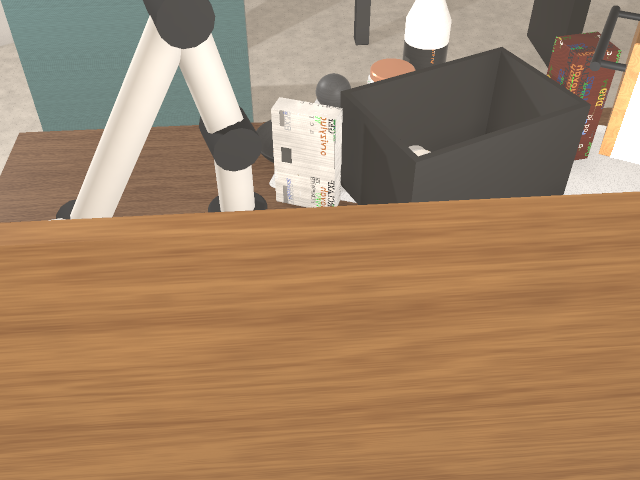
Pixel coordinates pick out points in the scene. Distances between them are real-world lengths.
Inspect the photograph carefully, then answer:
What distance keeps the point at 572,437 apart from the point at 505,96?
70.0 centimetres

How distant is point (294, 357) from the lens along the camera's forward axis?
1.531 feet

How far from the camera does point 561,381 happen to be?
510 mm

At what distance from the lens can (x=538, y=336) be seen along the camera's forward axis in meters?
0.471

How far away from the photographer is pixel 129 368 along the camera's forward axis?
46.1cm

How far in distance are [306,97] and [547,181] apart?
2.053 meters

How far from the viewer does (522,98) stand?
43.15 inches

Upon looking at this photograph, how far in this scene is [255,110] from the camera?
2.916 metres

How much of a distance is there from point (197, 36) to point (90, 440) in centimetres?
47.8

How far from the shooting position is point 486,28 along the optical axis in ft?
11.419

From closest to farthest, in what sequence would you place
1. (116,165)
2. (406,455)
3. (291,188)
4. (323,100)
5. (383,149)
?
(406,455) < (116,165) < (383,149) < (291,188) < (323,100)

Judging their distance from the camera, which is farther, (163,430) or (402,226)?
(163,430)

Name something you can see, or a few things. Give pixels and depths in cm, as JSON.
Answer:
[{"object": "box", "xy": [307, 152], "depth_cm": 100.8}]

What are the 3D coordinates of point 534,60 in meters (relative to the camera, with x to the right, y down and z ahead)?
(1.011, -0.846, 3.234)

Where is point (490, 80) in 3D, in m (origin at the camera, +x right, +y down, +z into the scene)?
(0.282, -0.264, 1.136)

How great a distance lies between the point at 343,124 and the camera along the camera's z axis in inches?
40.95

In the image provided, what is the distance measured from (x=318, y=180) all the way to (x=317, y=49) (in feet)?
7.967

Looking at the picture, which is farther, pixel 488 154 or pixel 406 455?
pixel 488 154
